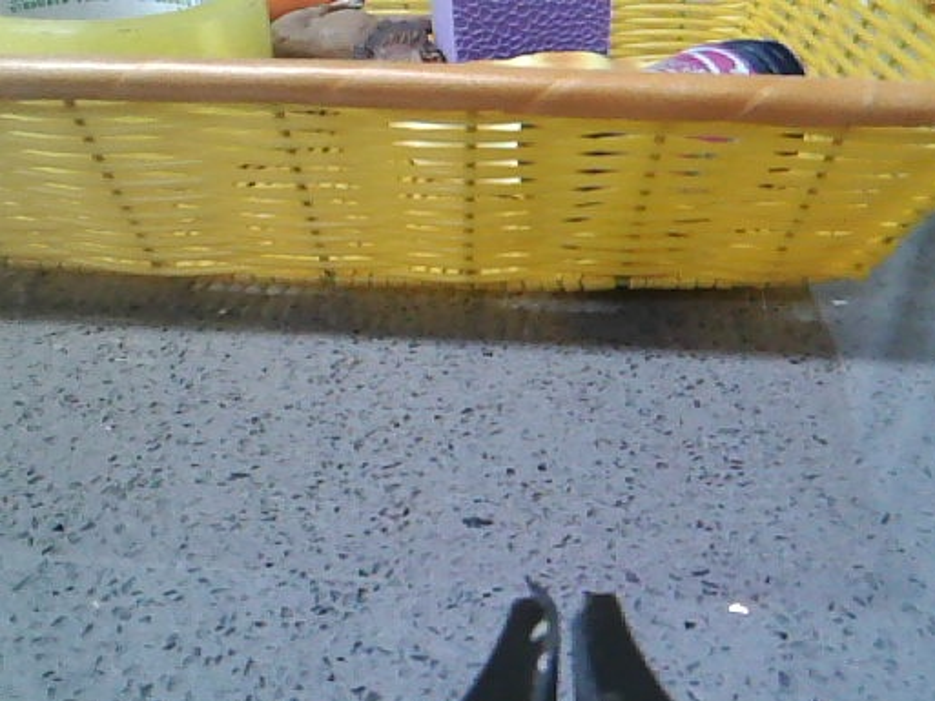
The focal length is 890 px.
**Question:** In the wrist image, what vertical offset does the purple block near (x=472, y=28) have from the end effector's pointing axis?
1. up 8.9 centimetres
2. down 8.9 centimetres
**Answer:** 1

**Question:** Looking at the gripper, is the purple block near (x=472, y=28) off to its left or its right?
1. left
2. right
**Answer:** 1

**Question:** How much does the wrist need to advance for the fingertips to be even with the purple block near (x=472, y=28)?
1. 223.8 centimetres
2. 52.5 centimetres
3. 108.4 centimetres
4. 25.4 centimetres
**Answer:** 4

